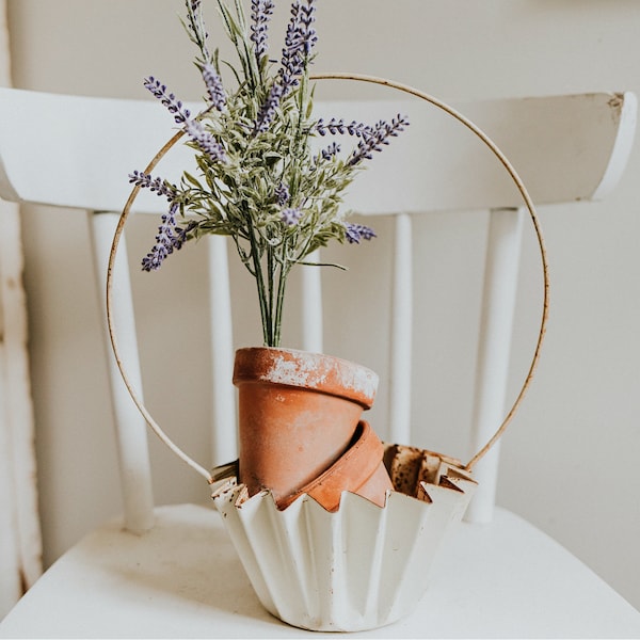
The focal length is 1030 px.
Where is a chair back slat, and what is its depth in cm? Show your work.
Location: (121, 394)
Opposite edges: (105, 214), (140, 531)
Apparent span = sqrt((140 - 105)^2 + (531 - 214)^2) = 319 px
True span ≈ 25.2 cm
Distance = focal length * true span / apparent span = 1030 * 25.2 / 319 = 81.4 cm
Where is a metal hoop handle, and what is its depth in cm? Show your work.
Location: (436, 105)
Opposite edges: (107, 322), (536, 220)
Apparent span = sqrt((536 - 107)^2 + (322 - 220)^2) = 441 px
True span ≈ 27.7 cm
Distance = focal length * true span / apparent span = 1030 * 27.7 / 441 = 64.7 cm
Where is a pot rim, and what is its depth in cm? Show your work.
Location: (306, 372)
Opposite edges: (235, 361), (377, 385)
Apparent span = sqrt((377 - 235)^2 + (385 - 361)^2) = 144 px
True span ≈ 8.9 cm
Distance = focal length * true span / apparent span = 1030 * 8.9 / 144 = 63.7 cm
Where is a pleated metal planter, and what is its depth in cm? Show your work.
Location: (354, 534)
Opposite edges: (324, 628), (414, 91)
Apparent span = sqrt((414 - 324)^2 + (628 - 91)^2) = 544 px
True span ≈ 32.9 cm
Distance = focal length * true span / apparent span = 1030 * 32.9 / 544 = 62.3 cm
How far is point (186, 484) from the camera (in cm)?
103.8
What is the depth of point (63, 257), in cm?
101.4
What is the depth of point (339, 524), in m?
0.599
